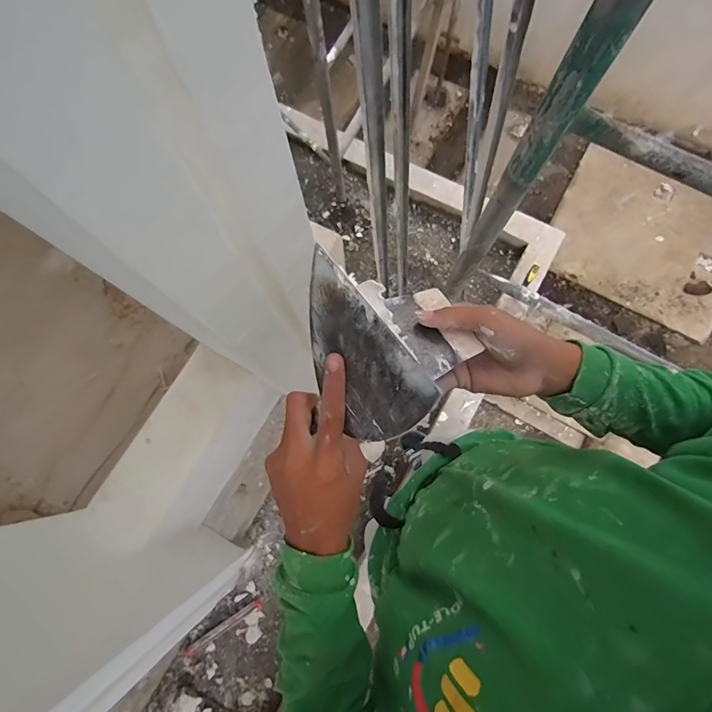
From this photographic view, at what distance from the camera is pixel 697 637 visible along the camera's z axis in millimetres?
180

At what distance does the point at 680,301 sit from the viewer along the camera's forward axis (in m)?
2.16

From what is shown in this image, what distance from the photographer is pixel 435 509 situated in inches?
17.22

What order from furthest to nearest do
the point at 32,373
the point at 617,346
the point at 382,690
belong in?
the point at 32,373
the point at 617,346
the point at 382,690

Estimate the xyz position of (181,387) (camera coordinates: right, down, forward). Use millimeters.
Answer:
(-557, 101, 1256)

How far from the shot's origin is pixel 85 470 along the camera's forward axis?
1.50 m

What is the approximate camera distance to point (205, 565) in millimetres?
1386

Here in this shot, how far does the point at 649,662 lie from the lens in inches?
7.31

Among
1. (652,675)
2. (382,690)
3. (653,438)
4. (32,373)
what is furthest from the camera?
(32,373)

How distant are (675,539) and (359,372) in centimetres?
20.2

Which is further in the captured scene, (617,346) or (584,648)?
(617,346)

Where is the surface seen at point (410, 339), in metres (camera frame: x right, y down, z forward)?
(0.049, -0.014, 0.351)

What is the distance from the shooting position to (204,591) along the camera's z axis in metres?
1.38

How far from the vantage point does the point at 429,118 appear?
244.3 cm

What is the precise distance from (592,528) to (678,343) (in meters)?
2.43

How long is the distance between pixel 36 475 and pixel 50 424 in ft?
0.61

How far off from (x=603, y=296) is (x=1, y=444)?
2.85 metres

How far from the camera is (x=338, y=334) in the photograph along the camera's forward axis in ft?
0.90

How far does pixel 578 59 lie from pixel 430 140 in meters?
2.34

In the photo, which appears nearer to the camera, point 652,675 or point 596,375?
point 652,675

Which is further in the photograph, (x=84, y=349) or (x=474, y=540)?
(x=84, y=349)

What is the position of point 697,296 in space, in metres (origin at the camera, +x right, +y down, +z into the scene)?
(1.857, -0.322, 2.144)

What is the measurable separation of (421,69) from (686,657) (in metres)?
2.50
